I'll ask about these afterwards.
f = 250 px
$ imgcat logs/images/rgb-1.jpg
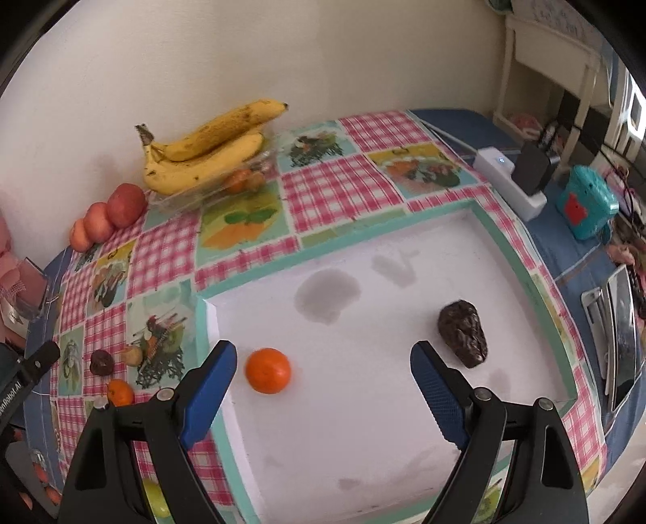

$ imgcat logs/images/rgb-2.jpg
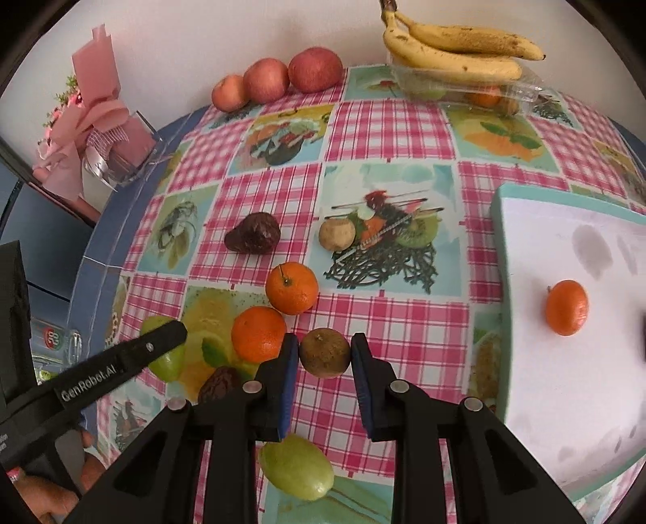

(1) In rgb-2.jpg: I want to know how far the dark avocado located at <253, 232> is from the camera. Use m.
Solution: 0.182
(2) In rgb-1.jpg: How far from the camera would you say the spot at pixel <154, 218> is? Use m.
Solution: 0.334
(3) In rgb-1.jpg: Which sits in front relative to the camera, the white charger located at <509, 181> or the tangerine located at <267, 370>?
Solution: tangerine
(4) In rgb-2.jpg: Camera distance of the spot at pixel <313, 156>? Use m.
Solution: 0.228
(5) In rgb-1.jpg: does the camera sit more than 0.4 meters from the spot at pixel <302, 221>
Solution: no
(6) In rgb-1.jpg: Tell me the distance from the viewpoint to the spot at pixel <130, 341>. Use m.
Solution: 0.233
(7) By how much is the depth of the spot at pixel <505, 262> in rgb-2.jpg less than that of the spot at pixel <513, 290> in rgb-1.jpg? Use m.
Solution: 0.071
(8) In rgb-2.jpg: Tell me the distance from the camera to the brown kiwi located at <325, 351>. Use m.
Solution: 0.116
